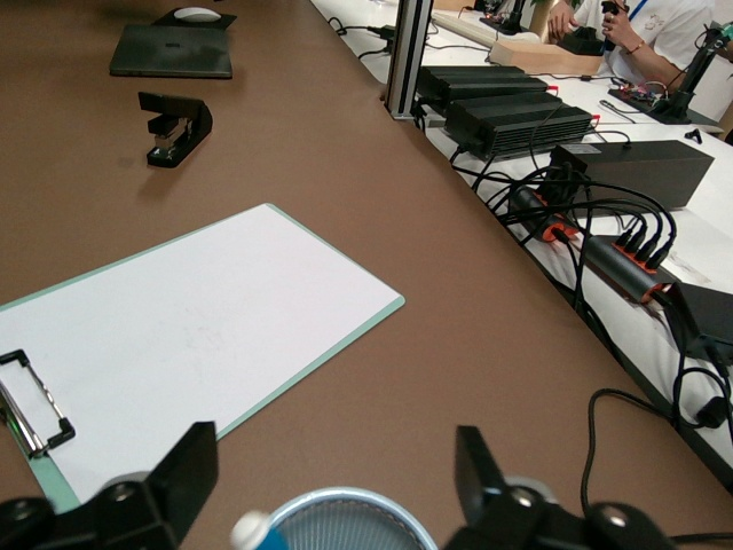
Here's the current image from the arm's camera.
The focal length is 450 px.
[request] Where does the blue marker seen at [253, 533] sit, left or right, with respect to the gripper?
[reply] left
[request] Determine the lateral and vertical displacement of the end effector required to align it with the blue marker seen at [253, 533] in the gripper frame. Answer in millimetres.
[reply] left: 38 millimetres; down: 50 millimetres
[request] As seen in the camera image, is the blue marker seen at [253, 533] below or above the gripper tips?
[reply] below
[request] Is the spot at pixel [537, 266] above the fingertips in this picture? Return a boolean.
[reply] true
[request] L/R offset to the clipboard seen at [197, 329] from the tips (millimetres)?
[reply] left: 133 millimetres
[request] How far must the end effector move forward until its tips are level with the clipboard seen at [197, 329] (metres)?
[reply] about 0.215 metres
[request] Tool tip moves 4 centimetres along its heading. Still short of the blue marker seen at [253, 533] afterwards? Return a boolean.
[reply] false
